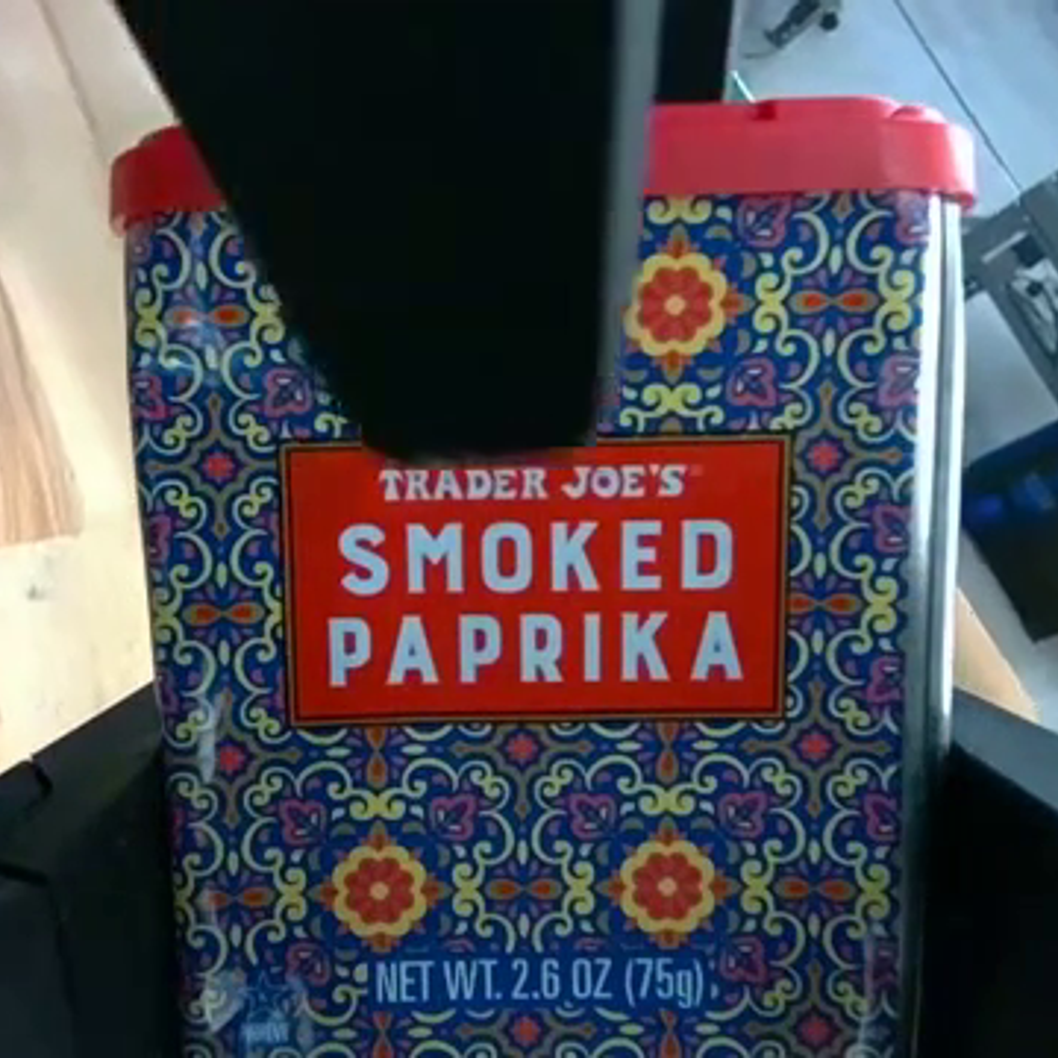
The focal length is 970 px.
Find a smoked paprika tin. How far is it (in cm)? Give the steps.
Pixel: (556, 677)
Endpoints: (151, 582), (950, 576)
Size in the image = √((950 − 151)² + (582 − 576)²) = 799 px
Actual size ≈ 6.1 cm
Distance from the camera = focal length × actual size / size in the image = 970 × 6.1 / 799 = 7.4 cm
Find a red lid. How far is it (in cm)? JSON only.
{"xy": [856, 142], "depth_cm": 6.7}
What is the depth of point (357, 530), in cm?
7.1
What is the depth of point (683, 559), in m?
0.071
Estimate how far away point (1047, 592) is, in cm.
253.8
